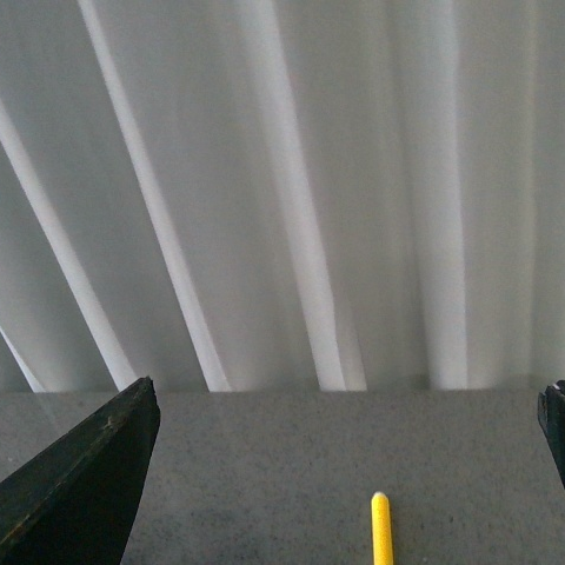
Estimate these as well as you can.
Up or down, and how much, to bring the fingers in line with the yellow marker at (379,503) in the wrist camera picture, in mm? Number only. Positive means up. -311
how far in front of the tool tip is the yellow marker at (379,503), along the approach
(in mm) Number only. 193
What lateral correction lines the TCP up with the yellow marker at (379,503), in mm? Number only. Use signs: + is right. +61
